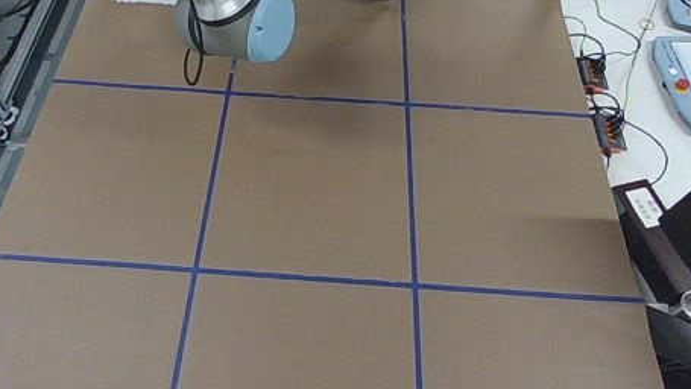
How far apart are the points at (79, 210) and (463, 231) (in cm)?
74.3
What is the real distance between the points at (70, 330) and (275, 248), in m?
0.378
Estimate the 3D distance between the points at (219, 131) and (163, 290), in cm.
34.7
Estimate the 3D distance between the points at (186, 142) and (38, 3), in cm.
164.5
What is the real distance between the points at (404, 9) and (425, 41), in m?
0.114
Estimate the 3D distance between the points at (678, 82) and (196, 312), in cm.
123.4
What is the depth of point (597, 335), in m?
0.962
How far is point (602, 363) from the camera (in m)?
0.934
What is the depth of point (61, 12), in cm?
254.9
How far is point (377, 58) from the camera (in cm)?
131.6
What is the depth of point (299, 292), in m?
1.002
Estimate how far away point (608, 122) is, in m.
1.295
